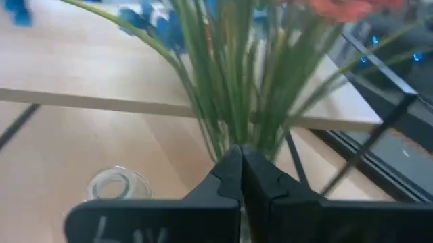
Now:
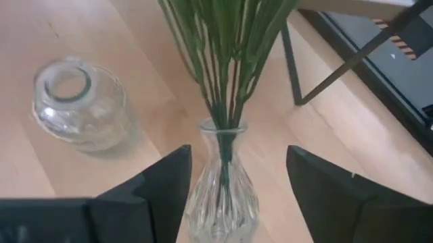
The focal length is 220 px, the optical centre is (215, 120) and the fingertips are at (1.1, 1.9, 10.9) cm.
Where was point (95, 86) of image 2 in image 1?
[133, 191]
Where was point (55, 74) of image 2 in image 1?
[103, 179]
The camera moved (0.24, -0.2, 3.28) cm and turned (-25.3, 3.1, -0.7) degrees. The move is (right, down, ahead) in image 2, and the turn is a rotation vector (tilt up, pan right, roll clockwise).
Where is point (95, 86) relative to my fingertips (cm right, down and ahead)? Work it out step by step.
Match in image 1: (133, 191)
Lens distortion: small
Corrected for the turn = (133, 191) rotated by (25.3, -3.1, 0.7) degrees = (122, 91)
Parallax in x = 122 - 95 = 27 px
Pixels from centre = 122 - 215 = -93 px
Depth = (focal length · move right - pixels from centre · move ahead) / parallax = (220 · 0.24 - (-93) · 3.28) / 27 = (52.8 - (-305.04)) / 27 = 357.84 / 27 = 13.3 cm
Right of the camera = (x - centre x) · depth / focal length = (95 - 215) · 13.3 / 220 = -7.3 cm
Down from the camera = (y - centre y) · depth / focal length = (86 - 120) · 13.3 / 220 = -2.1 cm
From the fingertips = (right, down, depth) - fingertips = (-7.3, -2.1, 13.3) - (1.1, 1.9, 10.9) = (-8.4, -4.0, 2.4) cm
Would closing now pinch that exact spot? no
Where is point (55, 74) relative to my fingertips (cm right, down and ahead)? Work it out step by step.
Match in image 1: (103, 179)
Lens distortion: small
Corrected for the turn = (103, 179) rotated by (25.3, -3.1, 0.7) degrees = (89, 79)
Parallax in x = 89 - 55 = 34 px
Pixels from centre = 89 - 215 = -126 px
Depth = (focal length · move right - pixels from centre · move ahead) / parallax = (220 · 0.24 - (-126) · 3.28) / 34 = (52.8 - (-413.28)) / 34 = 466.08 / 34 = 13.7 cm
Right of the camera = (x - centre x) · depth / focal length = (55 - 215) · 13.7 / 220 = -10.0 cm
Down from the camera = (y - centre y) · depth / focal length = (74 - 120) · 13.7 / 220 = -2.9 cm
From the fingertips = (right, down, depth) - fingertips = (-10.0, -2.9, 13.7) - (1.1, 1.9, 10.9) = (-11.1, -4.8, 2.8) cm
Would closing now pinch that exact spot? no
